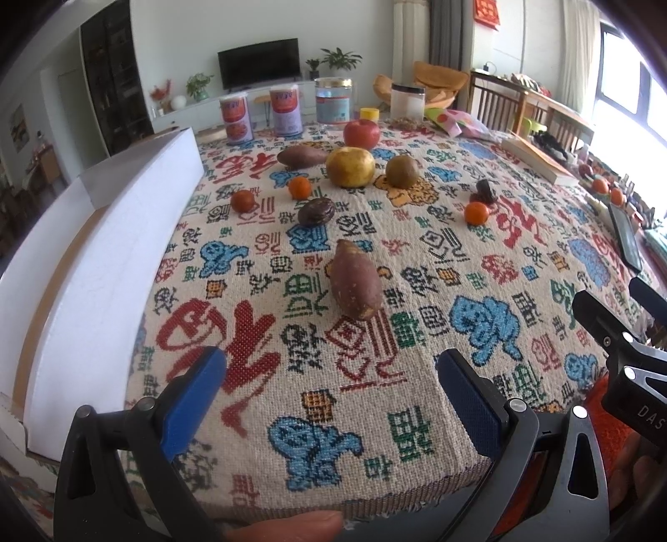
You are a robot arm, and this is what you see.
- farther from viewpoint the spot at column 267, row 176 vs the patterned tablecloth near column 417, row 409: the spot at column 267, row 176
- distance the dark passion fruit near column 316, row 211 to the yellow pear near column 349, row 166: 9.0cm
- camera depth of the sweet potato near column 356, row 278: 18.6cm
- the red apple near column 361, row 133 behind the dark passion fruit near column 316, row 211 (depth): 12.7cm
